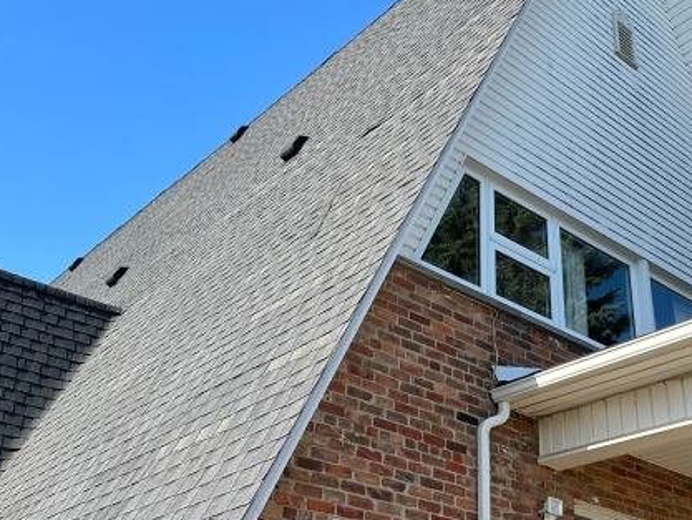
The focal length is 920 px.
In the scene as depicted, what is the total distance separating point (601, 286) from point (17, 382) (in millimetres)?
5316

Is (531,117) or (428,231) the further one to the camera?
(531,117)

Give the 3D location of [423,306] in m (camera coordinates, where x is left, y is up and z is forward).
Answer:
(-0.48, -0.28, 5.57)

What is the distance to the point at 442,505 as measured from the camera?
5011 mm

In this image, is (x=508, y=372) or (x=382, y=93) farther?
(x=382, y=93)

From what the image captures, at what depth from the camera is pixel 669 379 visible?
204 inches

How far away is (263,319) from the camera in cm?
573

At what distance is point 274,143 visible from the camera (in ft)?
36.1

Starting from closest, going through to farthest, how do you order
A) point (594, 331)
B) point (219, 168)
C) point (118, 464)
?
point (118, 464) → point (594, 331) → point (219, 168)

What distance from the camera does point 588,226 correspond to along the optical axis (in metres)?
7.08

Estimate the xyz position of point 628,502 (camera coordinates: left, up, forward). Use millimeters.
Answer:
(-1948, -1676, 6149)

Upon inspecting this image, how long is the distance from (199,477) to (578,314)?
335 cm

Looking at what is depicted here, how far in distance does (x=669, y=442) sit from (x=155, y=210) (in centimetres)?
1066

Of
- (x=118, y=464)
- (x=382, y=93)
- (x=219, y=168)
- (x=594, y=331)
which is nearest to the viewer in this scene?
(x=118, y=464)

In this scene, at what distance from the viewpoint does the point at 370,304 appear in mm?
5008

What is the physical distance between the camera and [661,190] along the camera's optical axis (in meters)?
8.18

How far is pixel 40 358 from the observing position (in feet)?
29.9

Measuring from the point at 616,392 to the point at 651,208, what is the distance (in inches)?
118

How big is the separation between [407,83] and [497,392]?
317cm

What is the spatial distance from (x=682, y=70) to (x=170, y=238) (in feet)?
21.1

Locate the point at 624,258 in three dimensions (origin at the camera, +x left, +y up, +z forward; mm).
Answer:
(-2306, 16, 7396)

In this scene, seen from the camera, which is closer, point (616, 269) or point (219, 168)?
point (616, 269)

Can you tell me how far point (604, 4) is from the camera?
28.9 ft
